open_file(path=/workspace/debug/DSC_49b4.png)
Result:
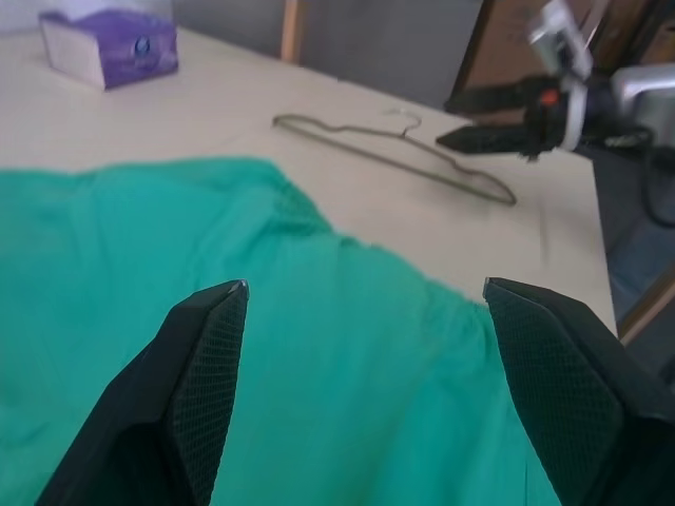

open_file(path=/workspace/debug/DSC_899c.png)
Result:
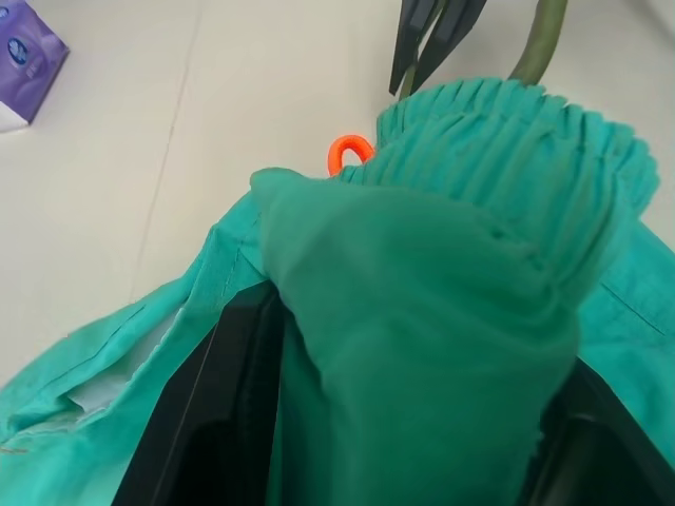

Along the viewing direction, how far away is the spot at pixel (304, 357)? The camera is separated from the spot at pixel (304, 357) by 7.4 centimeters.
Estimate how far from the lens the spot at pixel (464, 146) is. The spot at pixel (464, 146) has a depth from the camera of 8.3 centimeters.
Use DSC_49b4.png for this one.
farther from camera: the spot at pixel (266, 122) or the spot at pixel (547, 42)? Measured from the camera, the farther of the spot at pixel (266, 122) and the spot at pixel (547, 42) is the spot at pixel (266, 122).
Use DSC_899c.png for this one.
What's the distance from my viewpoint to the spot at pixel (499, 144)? From where the picture was taken, the spot at pixel (499, 144) is about 8.0 centimeters away.
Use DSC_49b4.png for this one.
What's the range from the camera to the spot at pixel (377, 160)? From the lens, the spot at pixel (377, 160) is about 45.7 centimeters away.
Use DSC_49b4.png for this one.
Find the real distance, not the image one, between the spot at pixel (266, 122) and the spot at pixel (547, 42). A straight line from the spot at pixel (266, 122) to the spot at pixel (547, 42) would be 30.0 centimeters long.
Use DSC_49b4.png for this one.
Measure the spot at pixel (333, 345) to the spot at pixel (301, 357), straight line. The distance from the spot at pixel (333, 345) to the spot at pixel (301, 357) is 2.0 centimeters.
